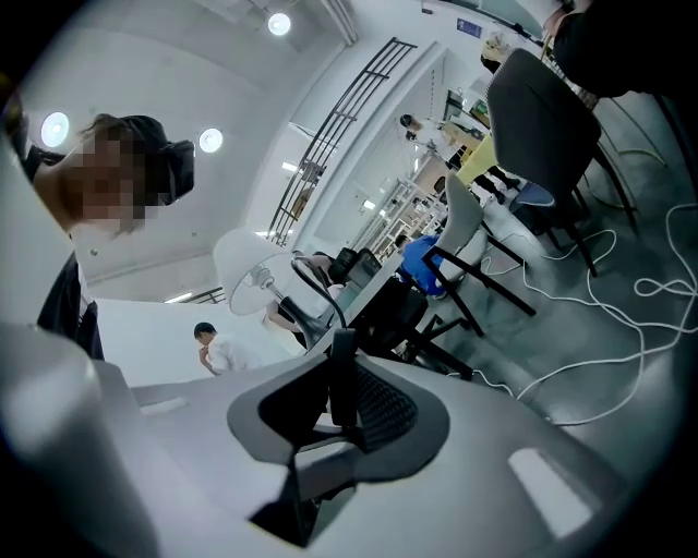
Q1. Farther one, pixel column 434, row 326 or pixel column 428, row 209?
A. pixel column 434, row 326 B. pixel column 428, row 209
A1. B.

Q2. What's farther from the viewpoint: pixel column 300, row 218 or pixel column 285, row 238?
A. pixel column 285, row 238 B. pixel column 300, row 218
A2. A.

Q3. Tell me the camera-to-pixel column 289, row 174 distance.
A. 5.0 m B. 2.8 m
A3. A.

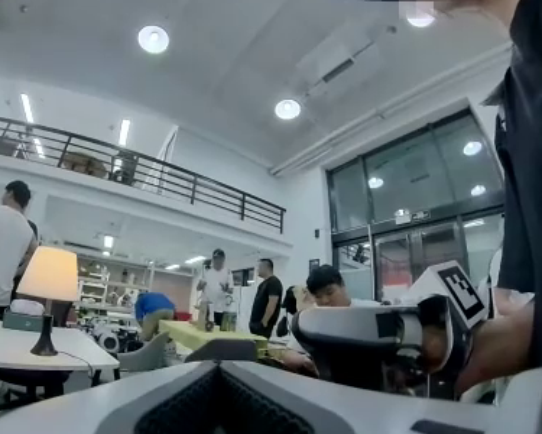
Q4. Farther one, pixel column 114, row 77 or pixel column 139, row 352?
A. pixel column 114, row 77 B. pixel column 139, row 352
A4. A.

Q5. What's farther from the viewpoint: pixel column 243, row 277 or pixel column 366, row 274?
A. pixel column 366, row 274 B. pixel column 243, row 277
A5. B.

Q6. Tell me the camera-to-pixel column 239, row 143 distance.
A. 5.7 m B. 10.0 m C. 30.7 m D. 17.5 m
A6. A.

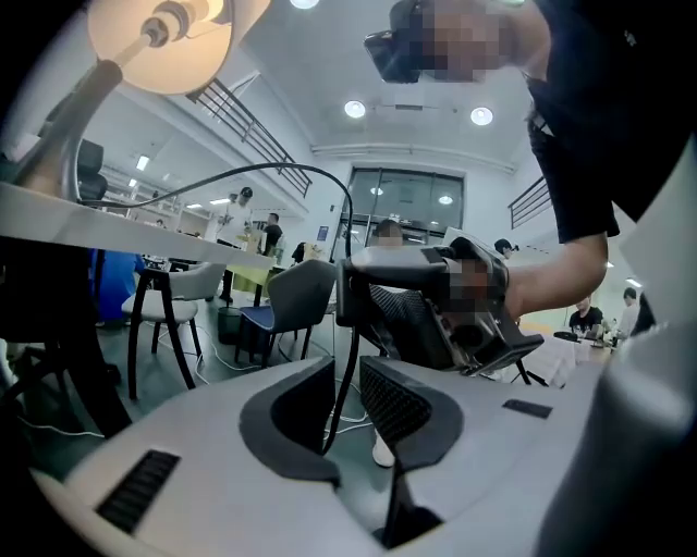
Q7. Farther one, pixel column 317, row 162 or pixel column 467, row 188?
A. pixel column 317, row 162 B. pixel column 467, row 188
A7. A.

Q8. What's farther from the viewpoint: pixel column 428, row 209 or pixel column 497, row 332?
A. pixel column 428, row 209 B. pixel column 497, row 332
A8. A.

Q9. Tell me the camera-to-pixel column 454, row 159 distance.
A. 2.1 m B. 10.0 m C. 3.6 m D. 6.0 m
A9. C.

